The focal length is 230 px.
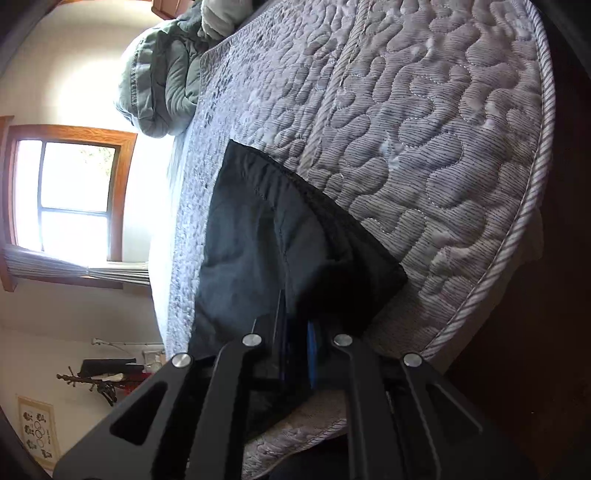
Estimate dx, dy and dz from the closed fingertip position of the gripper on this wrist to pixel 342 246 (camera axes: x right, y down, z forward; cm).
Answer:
(2.5, -3.4, -0.7)

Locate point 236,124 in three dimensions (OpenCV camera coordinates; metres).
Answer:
(-0.089, -0.175, 0.299)

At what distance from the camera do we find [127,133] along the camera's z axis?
1.47m

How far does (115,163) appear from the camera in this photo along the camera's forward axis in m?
1.58

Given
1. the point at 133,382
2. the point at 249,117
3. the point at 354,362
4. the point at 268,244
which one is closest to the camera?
the point at 354,362

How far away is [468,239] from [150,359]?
10.385ft

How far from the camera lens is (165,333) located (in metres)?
1.03

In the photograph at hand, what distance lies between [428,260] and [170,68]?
1.08 metres

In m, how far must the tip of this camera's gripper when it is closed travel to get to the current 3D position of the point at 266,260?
0.07

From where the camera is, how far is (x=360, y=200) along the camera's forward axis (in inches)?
5.54

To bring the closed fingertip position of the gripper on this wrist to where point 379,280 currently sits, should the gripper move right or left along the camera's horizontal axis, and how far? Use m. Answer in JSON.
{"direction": "right", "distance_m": 0.044}

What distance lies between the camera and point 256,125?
0.783 ft

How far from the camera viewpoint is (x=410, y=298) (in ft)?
0.38

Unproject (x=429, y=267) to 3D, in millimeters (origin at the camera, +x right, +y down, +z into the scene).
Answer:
(73, 14, 108)

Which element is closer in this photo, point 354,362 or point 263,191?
point 354,362

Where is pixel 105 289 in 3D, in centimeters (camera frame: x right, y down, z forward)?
(-223.6, 56.3, 191.4)

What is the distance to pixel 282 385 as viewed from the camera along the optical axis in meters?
0.06

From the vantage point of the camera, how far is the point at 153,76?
603 mm

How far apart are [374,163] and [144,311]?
3108 mm

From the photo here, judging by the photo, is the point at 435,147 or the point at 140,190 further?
the point at 140,190

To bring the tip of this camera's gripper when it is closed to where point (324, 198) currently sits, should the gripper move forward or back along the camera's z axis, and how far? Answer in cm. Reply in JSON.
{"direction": "forward", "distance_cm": 2.6}

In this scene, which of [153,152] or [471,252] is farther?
[153,152]

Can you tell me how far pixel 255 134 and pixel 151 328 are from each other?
10.552 feet

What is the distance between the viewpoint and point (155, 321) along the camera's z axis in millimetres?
2472

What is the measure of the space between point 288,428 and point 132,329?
3189 millimetres

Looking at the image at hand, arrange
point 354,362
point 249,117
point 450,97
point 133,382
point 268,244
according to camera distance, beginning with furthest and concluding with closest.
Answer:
point 133,382 → point 249,117 → point 268,244 → point 450,97 → point 354,362

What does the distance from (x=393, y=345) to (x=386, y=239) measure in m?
0.07
